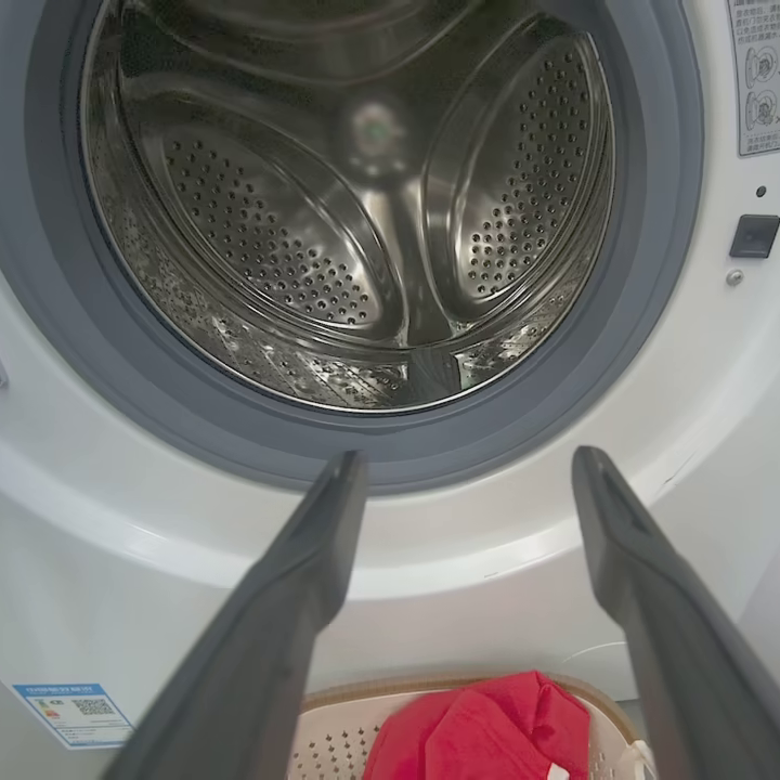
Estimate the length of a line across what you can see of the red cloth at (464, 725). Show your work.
True size ≈ 15.0 cm
Endpoints: (382, 725), (588, 725)
Size in pixels = 588 - 382 = 206 px
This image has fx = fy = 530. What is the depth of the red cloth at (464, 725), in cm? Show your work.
Distance from the camera = focal length · true size / size in pixels = 530 · 15.0 / 206 = 38.6 cm
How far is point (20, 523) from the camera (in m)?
0.303
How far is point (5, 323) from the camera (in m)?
0.253
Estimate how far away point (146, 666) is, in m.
0.395
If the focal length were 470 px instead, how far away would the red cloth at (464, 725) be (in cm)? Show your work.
Distance from the camera = focal length · true size / size in pixels = 470 · 15.0 / 206 = 34.2 cm
